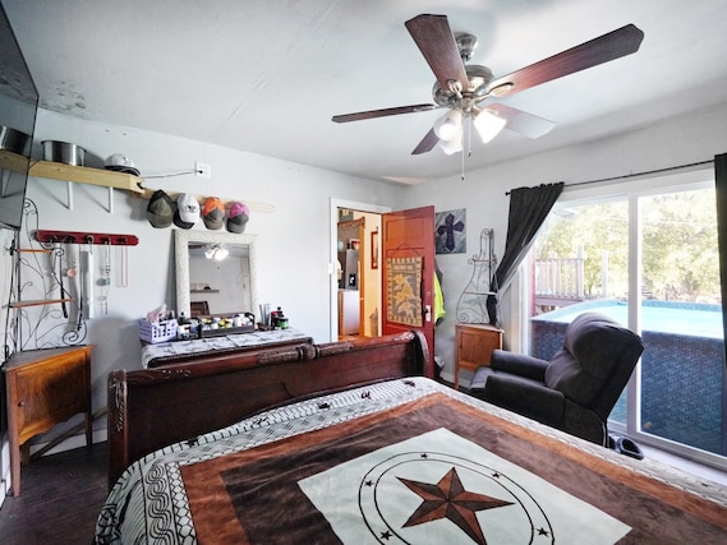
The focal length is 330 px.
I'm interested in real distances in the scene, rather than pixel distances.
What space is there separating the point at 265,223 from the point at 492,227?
7.82 feet

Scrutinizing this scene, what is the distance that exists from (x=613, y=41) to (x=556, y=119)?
150 centimetres

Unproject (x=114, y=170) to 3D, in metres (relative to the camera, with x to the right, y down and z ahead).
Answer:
(-1.82, -0.74, 2.30)

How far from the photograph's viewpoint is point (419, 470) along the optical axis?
111 cm

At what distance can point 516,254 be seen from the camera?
131 inches

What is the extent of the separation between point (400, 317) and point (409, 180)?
5.66 feet

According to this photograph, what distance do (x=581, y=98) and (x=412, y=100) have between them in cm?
109

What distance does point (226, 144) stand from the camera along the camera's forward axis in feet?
9.53

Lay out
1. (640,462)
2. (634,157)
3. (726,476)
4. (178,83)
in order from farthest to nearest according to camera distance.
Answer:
(634,157) → (726,476) → (178,83) → (640,462)

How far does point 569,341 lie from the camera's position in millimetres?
2465

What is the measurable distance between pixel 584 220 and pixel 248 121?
3.08 metres

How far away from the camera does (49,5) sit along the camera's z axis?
1316 mm

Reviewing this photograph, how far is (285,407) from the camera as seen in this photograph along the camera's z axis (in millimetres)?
1556

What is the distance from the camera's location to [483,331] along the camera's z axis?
3354 millimetres

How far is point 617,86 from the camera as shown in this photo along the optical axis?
206cm

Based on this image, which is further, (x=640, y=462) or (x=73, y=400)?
(x=73, y=400)

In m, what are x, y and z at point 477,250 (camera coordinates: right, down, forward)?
(1.25, -0.24, 3.75)

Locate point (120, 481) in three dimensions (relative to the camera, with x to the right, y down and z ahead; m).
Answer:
(-0.87, 0.75, 1.14)

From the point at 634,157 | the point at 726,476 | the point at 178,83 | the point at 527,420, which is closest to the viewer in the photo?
the point at 527,420

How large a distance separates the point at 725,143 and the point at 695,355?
1.52 meters

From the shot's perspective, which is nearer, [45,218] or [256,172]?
[45,218]

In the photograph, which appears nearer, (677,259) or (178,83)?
(178,83)

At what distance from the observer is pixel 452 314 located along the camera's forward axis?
3975 mm
